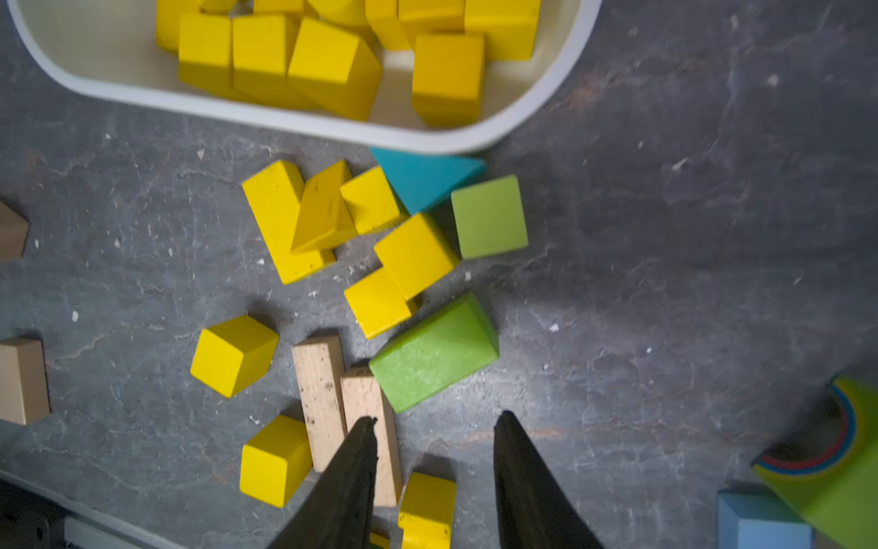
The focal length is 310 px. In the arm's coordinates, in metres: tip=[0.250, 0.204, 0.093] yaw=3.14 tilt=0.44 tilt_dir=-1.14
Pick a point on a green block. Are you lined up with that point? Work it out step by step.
Green block: pixel (452, 344)
Going straight down, the gripper lands at: (455, 369)
Offset right in the image ≈ -0.002 m
Offset up in the image ≈ 0.012 m
Image right, in the arm's axes = (cos(yaw), sin(yaw)) = (cos(3.14), sin(3.14)) = (-1.000, 0.002)
Image up, in the arm's axes = (-sin(yaw), cos(yaw)) = (-0.002, -1.000)
Move = offset right × image right + offset up × image up = -0.002 × (-1.000, 0.002) + 0.012 × (-0.002, -1.000) = (0.002, -0.012) m
Goal = tip + move = (0.250, 0.204) + (0.002, -0.012) = (0.252, 0.192) m
Length of the move = √(0.002² + (-0.012)²) = 0.012 m
Lined up (within 0.02 m)? 0.012 < 0.02, so yes
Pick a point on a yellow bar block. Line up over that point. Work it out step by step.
Yellow bar block: pixel (336, 69)
Going straight down, the gripper lands at: (455, 369)
Offset right in the image ≈ -0.055 m
Offset up in the image ≈ 0.132 m
Image right, in the arm's axes = (cos(yaw), sin(yaw)) = (cos(3.14), sin(3.14)) = (-1.000, 0.002)
Image up, in the arm's axes = (-sin(yaw), cos(yaw)) = (-0.002, -1.000)
Move = offset right × image right + offset up × image up = -0.055 × (-1.000, 0.002) + 0.132 × (-0.002, -1.000) = (0.055, -0.132) m
Goal = tip + move = (0.250, 0.204) + (0.055, -0.132) = (0.305, 0.072) m
Length of the move = √(0.055² + (-0.132)²) = 0.143 m
Lined up to begin with (within 0.02 m)? 0.143 ≥ 0.02, so no
